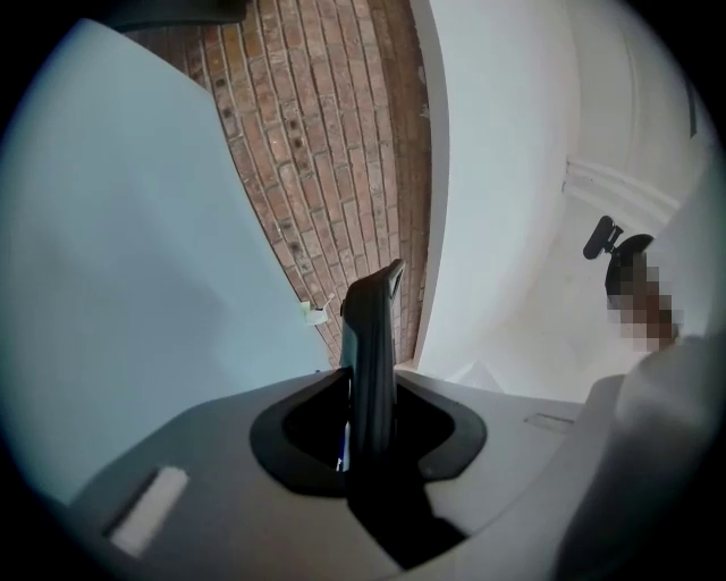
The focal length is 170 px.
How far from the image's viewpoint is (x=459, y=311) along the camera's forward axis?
3.639 ft

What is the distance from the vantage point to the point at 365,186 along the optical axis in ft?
1.89

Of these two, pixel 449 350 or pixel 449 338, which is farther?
pixel 449 350

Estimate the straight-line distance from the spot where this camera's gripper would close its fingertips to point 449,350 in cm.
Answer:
174.2

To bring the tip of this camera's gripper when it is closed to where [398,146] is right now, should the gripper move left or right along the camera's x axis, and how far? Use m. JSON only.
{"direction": "right", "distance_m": 0.127}

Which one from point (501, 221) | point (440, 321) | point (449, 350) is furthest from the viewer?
point (449, 350)

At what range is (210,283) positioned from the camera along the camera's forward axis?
227mm

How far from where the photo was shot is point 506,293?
3.989ft

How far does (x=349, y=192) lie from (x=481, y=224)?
0.62 m

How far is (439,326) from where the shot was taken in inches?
44.79

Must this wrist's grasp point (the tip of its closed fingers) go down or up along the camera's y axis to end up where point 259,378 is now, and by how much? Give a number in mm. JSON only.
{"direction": "down", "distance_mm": 118}

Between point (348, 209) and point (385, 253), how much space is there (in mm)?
275

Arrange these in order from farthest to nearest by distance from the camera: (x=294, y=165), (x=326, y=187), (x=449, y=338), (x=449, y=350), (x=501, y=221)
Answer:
(x=449, y=350)
(x=449, y=338)
(x=501, y=221)
(x=326, y=187)
(x=294, y=165)

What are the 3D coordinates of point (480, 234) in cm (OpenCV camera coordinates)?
(58.4, -26.6, 72.6)

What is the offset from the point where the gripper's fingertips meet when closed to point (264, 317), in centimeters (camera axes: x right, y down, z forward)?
(-25.1, 1.9, 28.2)

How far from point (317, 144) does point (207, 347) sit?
601 mm

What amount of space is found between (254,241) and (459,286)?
1023mm

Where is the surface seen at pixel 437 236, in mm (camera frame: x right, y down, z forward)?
(335, -230, 709)

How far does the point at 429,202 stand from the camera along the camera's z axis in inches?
27.46

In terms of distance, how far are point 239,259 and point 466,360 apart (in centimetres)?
248.9

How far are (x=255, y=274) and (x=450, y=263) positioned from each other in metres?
0.81

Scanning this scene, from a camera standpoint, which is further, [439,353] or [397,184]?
[439,353]

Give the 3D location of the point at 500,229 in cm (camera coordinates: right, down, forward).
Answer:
(75.6, -31.9, 75.6)

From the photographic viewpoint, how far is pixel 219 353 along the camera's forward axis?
19.9 centimetres

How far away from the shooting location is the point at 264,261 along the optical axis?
499 millimetres

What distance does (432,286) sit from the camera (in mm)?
893

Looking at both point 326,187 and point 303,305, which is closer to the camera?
point 326,187
